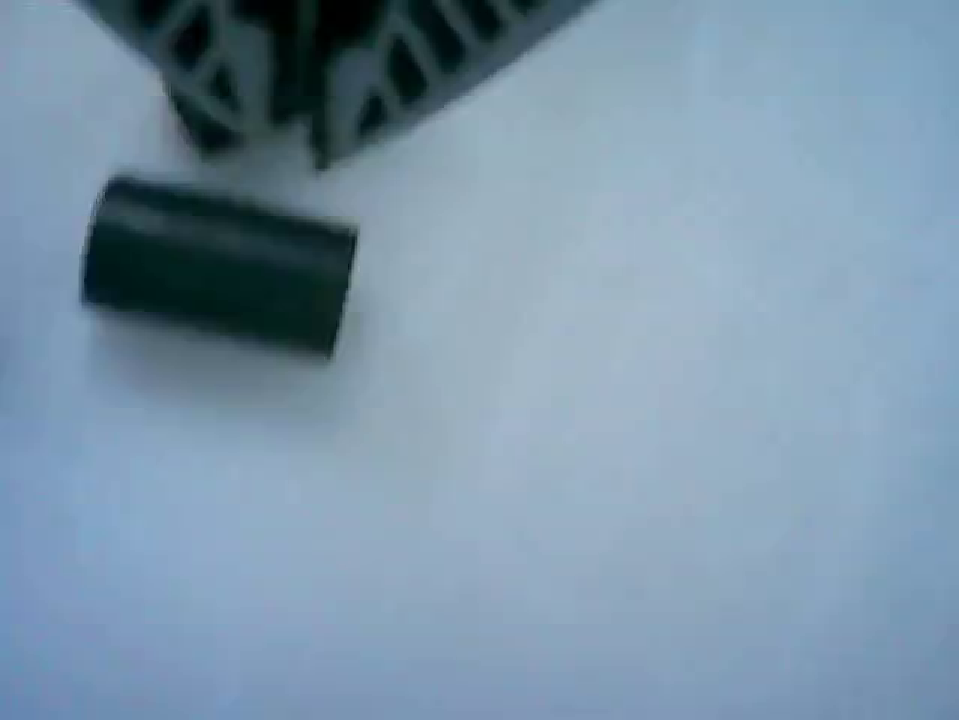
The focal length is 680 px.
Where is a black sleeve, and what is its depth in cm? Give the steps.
Pixel: (219, 267)
Edges: (87, 234), (346, 291)
Apparent size = sqrt((346 - 87)**2 + (291 - 234)**2) = 265 px
Real size ~ 4.1 cm
Depth = focal length * real size / apparent size = 680 * 4.1 / 265 = 10.5 cm
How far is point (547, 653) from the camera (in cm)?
16.0
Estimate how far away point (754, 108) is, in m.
0.152
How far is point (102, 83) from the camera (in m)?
0.130
